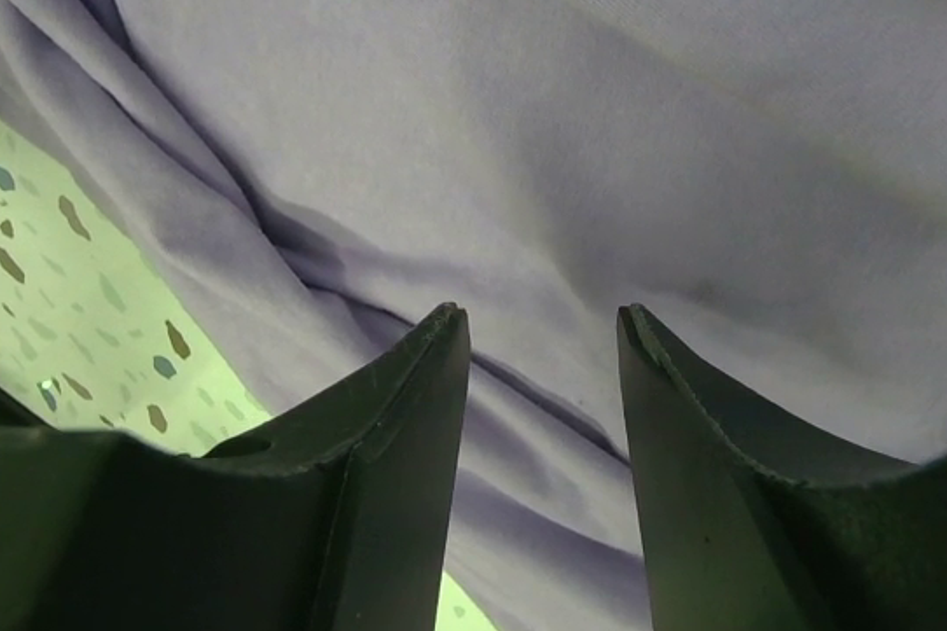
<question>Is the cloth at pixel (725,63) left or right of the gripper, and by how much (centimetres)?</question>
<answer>3.5 cm to the right</answer>
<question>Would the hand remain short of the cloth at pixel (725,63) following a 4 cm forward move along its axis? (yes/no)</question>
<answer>no</answer>
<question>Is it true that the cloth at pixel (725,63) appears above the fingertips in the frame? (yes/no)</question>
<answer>yes</answer>
